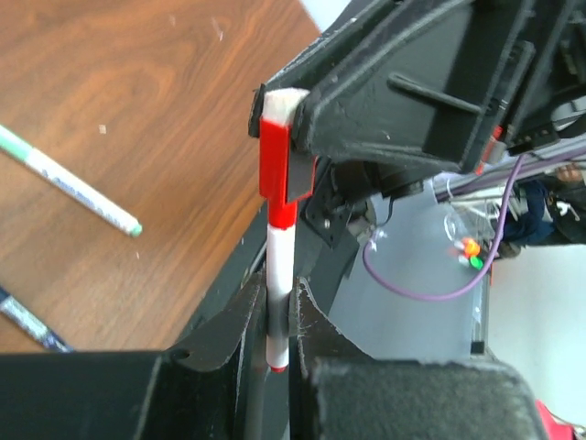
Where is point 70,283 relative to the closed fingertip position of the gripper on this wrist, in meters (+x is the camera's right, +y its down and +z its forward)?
(-0.158, 0.020, 0.109)

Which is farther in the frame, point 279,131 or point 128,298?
point 128,298

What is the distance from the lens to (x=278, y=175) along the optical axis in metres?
0.10

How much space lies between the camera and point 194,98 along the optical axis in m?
0.38

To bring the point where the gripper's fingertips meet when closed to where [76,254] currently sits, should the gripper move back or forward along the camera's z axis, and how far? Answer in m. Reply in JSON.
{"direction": "forward", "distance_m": 0.116}

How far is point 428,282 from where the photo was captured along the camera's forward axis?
0.66 metres

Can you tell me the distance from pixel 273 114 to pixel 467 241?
31.44 inches

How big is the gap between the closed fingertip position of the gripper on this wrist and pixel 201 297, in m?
0.20

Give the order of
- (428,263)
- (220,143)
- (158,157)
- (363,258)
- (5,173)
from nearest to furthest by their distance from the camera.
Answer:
(5,173) < (158,157) < (220,143) < (363,258) < (428,263)

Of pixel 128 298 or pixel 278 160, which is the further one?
pixel 128 298

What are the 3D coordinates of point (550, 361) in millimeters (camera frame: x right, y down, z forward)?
(1350, 742, 1890)

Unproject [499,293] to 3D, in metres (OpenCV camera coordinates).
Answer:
(1.306, 0.460, 2.303)

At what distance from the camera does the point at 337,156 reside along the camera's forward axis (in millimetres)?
101

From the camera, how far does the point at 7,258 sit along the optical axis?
9.25 inches

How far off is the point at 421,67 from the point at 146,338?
27.7 cm

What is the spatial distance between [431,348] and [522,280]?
6.804 ft

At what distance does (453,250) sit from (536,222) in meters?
0.60

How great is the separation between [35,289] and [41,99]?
14.5 cm

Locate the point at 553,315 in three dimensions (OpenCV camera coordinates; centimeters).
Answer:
(147.7, 53.7, 204.6)

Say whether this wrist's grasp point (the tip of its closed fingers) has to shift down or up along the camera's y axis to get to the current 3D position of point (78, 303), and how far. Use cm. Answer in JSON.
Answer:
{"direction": "down", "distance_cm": 3.4}

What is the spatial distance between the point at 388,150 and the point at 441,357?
61.6 centimetres

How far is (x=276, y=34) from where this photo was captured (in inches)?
20.16

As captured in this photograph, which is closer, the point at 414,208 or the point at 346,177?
the point at 346,177

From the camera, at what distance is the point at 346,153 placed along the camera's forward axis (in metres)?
0.10

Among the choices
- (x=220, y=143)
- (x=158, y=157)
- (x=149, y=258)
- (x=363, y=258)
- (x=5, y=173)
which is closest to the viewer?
(x=5, y=173)

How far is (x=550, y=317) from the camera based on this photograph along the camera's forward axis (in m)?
2.04

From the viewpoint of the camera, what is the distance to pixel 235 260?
368 millimetres
